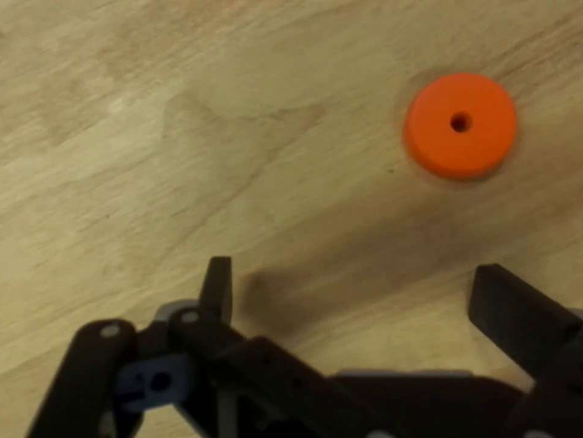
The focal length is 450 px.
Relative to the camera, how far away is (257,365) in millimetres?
89

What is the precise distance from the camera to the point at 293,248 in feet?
0.555

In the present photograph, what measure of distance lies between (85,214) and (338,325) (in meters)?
0.111

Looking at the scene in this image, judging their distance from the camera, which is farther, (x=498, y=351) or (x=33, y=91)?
(x=33, y=91)

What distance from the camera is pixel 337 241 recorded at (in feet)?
0.550

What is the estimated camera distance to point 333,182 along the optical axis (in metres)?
0.171

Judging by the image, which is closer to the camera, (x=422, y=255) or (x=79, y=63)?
(x=422, y=255)

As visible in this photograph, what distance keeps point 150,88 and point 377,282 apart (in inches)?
4.73

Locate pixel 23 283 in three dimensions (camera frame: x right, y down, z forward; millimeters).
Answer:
(-111, 27, 178)

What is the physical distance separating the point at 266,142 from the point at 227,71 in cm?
3.4

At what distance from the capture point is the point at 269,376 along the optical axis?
86 mm

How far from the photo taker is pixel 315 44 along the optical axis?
0.178 m

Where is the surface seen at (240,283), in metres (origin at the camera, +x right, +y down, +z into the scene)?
(-0.020, 0.025, 0.169)

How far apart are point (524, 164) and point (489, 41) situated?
48 mm

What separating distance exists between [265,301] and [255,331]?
0.039ft

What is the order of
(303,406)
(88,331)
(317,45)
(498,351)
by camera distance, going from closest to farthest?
(303,406) → (88,331) → (498,351) → (317,45)

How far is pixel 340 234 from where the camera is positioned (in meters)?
0.168

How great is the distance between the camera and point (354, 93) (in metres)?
0.174

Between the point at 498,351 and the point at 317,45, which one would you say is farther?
the point at 317,45

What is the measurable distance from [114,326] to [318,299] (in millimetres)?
80

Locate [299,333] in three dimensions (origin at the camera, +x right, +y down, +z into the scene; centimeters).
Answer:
(0.3, 4.2, 16.5)

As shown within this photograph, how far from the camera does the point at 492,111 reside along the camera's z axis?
0.158 metres

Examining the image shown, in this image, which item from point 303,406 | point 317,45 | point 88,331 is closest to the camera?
point 303,406
